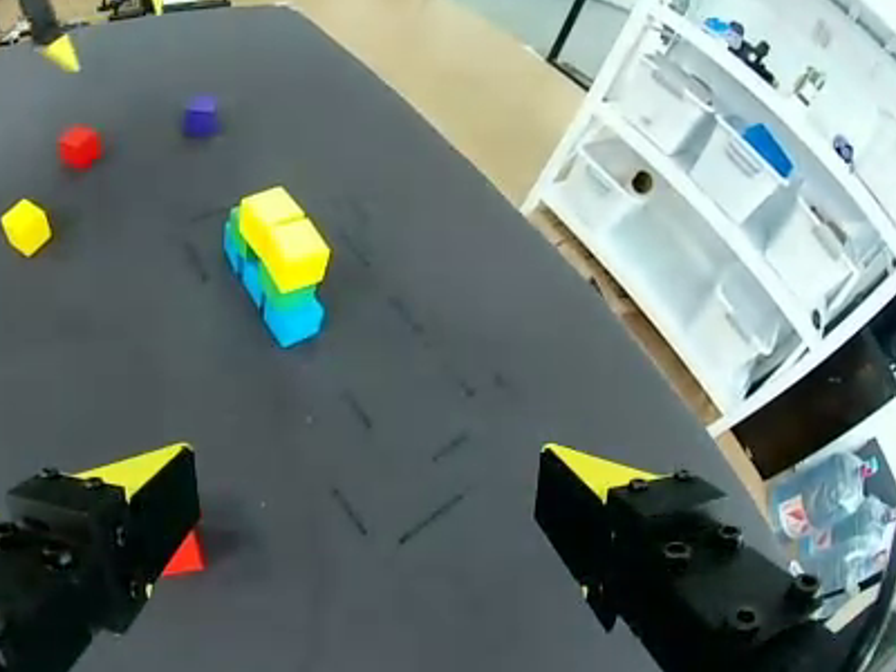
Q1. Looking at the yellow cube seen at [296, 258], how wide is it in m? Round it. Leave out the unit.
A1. 0.04

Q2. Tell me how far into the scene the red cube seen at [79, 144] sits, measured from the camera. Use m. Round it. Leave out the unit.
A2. 0.36

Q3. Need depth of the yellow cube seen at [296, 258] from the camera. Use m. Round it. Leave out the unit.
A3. 0.28

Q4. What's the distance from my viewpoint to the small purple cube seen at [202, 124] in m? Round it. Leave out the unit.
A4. 0.45

